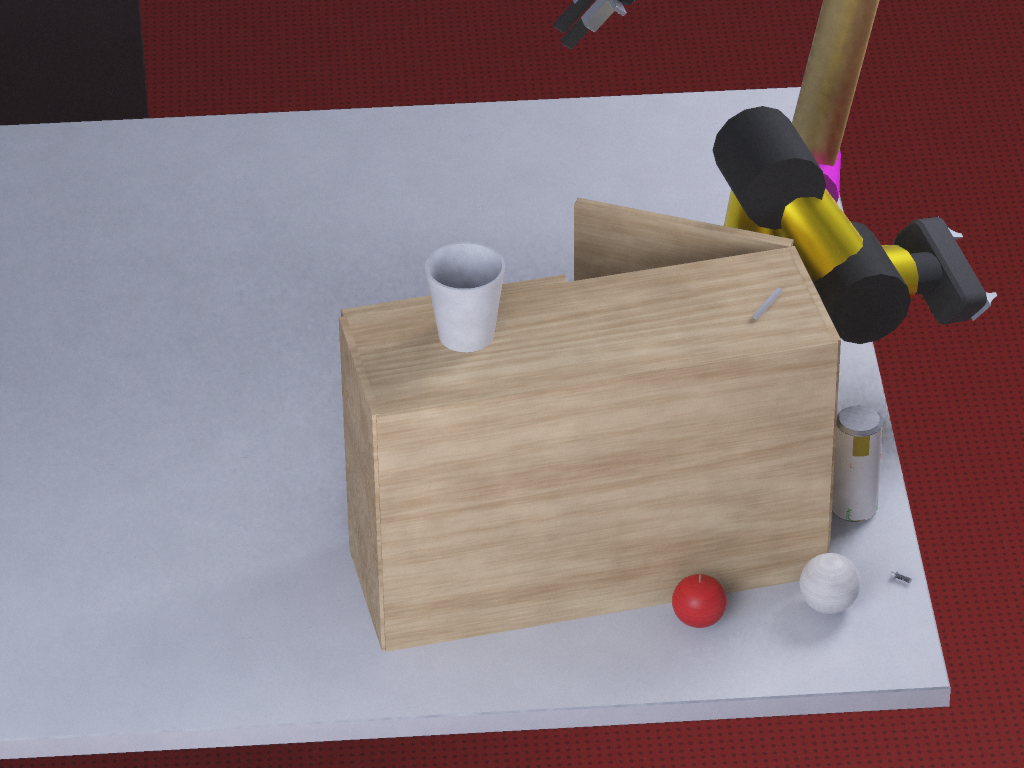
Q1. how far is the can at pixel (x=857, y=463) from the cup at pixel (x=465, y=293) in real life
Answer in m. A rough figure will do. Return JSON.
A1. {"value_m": 0.6}

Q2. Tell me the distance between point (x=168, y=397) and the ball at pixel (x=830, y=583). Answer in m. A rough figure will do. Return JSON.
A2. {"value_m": 0.9}

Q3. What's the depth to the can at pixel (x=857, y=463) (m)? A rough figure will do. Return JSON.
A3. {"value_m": 4.5}

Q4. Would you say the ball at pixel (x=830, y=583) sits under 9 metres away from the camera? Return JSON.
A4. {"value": true}

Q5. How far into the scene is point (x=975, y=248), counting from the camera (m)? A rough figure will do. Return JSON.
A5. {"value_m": 6.5}

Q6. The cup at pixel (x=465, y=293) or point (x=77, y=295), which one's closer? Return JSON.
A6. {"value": "cup at pixel (x=465, y=293)"}

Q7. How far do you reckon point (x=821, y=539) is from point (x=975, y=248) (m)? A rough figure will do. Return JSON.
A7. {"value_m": 2.1}

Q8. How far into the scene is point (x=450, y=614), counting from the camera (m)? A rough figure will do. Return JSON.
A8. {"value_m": 4.4}

